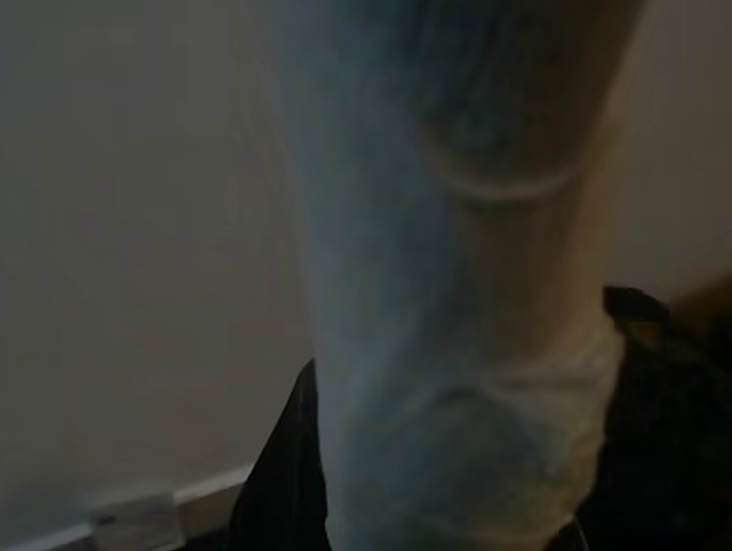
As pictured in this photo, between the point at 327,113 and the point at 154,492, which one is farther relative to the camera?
the point at 154,492

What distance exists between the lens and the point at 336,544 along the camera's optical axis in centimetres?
6.1

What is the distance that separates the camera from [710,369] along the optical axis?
60.3 cm

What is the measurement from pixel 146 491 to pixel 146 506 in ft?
0.058

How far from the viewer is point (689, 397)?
1.935ft

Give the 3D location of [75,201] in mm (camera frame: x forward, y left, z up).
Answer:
(443, 188, 47)

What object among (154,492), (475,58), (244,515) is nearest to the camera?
(475,58)

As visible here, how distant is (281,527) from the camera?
2.65 inches

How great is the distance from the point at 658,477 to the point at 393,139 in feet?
2.005

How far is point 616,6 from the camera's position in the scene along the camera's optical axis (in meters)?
0.046

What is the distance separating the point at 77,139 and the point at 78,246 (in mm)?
81

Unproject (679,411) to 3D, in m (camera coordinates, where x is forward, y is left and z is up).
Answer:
(0.588, -0.257, -0.112)

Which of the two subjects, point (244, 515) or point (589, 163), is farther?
point (244, 515)

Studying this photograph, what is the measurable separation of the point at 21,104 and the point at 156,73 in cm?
7.8

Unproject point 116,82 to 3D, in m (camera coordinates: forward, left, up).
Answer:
(0.404, 0.146, 0.112)

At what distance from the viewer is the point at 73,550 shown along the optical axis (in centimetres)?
67.4

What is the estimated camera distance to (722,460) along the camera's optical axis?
561 mm

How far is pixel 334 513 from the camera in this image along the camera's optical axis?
61mm

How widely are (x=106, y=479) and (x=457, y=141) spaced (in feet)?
2.179

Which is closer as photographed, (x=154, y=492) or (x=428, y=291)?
(x=428, y=291)

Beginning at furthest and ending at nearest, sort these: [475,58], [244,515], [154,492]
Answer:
[154,492], [244,515], [475,58]

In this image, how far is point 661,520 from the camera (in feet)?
1.908

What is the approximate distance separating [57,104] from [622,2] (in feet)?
1.356
